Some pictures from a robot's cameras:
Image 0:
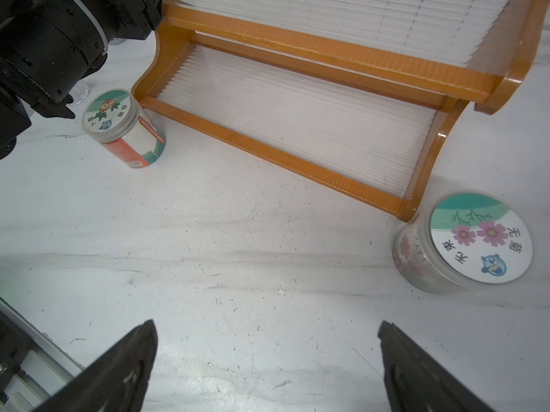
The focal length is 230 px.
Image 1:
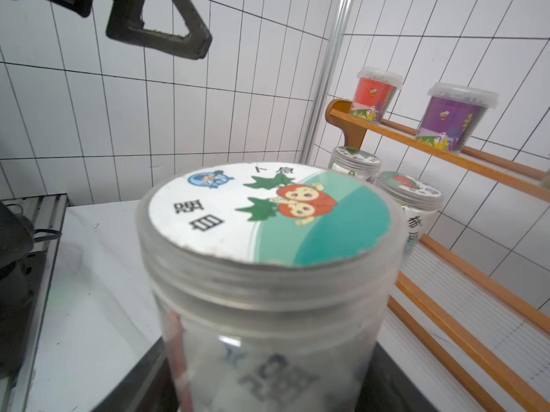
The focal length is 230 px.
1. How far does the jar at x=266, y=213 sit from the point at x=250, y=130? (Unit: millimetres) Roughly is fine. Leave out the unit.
710
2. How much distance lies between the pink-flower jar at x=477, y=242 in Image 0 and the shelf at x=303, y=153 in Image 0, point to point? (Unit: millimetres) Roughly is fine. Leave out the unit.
228
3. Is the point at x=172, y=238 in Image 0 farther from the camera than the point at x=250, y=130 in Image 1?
no
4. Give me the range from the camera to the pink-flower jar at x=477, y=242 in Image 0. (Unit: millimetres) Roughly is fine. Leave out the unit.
205
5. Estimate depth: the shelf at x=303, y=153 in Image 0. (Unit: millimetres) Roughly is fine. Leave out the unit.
359
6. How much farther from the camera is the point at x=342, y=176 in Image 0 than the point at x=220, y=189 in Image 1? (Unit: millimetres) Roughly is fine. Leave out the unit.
237
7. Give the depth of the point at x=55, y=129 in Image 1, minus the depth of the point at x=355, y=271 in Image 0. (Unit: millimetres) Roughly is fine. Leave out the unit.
185
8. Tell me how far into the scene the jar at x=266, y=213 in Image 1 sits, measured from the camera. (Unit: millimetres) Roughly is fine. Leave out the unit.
70
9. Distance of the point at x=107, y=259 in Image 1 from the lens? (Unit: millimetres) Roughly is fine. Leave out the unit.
412
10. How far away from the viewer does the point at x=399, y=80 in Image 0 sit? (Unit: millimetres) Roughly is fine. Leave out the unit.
197
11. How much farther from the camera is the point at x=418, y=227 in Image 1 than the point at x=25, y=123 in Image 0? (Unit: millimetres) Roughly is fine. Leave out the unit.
130
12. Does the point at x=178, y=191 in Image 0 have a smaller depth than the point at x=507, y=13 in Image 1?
yes
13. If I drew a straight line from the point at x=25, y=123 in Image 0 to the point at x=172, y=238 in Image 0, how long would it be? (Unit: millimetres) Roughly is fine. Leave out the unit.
195
